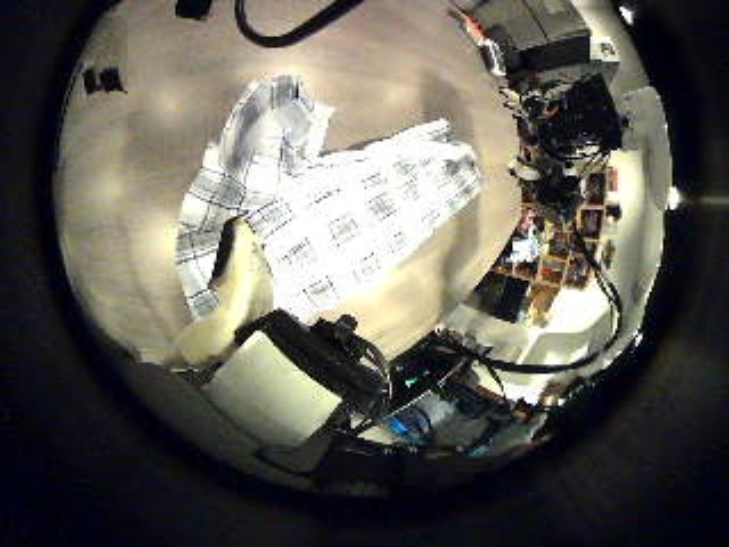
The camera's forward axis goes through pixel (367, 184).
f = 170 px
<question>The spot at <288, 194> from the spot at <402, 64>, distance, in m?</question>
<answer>Approximately 0.311 meters.</answer>
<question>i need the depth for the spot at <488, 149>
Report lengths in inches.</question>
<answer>Estimated at 18.0 inches.</answer>
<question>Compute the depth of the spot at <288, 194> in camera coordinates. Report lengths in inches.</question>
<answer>It's roughly 7.4 inches from the lens.</answer>
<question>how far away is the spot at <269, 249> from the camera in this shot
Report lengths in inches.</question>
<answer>I'd estimate 6.8 inches.</answer>
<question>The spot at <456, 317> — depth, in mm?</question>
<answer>Close to 426 millimeters.</answer>
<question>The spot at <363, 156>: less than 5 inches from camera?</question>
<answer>nope</answer>
